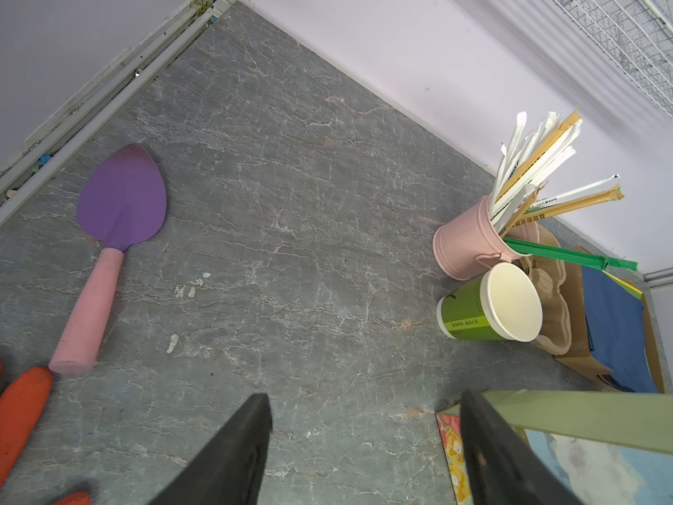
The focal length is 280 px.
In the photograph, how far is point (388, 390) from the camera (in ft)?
1.140

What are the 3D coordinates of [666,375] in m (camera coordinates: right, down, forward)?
(0.742, 0.259, 0.577)

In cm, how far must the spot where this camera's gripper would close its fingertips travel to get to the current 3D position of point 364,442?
27.1

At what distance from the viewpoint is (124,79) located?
389 millimetres

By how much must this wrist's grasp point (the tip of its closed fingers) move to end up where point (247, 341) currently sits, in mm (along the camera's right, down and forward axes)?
(-100, 39, 219)

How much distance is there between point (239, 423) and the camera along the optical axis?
0.080 meters

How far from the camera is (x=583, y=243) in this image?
620 millimetres

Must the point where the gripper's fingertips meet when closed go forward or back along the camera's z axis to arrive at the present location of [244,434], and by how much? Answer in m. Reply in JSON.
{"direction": "back", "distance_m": 0.017}

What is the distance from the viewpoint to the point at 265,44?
465mm

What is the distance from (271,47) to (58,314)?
17.10 inches

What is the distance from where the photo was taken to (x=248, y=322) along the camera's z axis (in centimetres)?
32.0

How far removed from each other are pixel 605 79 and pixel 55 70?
0.756m

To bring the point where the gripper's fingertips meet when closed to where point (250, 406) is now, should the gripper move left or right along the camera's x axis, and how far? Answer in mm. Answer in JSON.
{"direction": "left", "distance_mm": 33}

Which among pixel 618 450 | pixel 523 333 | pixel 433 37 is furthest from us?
pixel 433 37

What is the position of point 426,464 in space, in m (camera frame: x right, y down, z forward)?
(0.109, 0.236, 0.333)

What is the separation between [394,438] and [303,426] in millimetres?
111

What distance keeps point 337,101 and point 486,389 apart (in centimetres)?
48.4

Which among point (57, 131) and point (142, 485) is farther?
point (57, 131)

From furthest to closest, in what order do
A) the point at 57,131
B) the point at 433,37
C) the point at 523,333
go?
1. the point at 433,37
2. the point at 57,131
3. the point at 523,333

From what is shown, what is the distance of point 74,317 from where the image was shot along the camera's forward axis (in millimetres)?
249

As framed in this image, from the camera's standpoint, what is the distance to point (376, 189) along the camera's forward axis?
0.447 meters

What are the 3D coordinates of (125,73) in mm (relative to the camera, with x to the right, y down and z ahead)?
(-274, -220, 394)

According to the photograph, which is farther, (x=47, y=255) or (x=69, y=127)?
(x=69, y=127)

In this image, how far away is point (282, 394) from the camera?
308 mm

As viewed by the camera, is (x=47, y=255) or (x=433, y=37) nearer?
(x=47, y=255)

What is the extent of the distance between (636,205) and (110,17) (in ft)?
3.180

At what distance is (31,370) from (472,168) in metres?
0.651
